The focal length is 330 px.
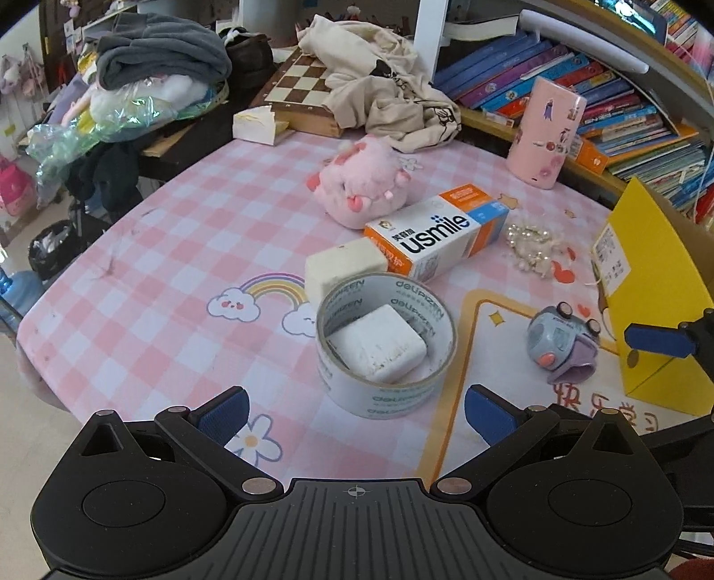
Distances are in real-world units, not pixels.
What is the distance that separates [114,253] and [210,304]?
139 millimetres

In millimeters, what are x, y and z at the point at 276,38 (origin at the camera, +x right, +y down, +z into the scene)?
(-199, -654, 592)

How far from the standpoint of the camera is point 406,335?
206 millimetres

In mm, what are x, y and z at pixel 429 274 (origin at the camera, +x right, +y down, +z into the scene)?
(58, -27, 265)

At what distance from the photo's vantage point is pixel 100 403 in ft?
0.573

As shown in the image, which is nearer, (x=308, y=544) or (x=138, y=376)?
(x=308, y=544)

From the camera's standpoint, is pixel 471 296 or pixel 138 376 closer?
pixel 138 376

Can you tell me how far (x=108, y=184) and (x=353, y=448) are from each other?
18.27 inches

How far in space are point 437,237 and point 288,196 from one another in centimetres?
17.1

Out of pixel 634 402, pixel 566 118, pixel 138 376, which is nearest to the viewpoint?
pixel 138 376

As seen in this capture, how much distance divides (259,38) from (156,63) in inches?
6.93

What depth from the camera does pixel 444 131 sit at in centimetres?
43.8

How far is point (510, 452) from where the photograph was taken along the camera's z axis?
0.230ft

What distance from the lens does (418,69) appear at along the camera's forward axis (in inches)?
16.65

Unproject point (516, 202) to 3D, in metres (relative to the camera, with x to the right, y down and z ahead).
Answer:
(0.209, -0.139, 0.389)

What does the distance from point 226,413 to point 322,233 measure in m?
0.216

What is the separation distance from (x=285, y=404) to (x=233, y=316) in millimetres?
80

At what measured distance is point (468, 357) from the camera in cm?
23.3

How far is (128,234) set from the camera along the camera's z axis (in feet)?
0.922

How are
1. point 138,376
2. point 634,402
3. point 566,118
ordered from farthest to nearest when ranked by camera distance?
point 566,118 > point 634,402 > point 138,376

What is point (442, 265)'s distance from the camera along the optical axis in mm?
270

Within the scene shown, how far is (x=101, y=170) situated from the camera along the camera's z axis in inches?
13.54

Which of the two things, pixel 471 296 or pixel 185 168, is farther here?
pixel 185 168
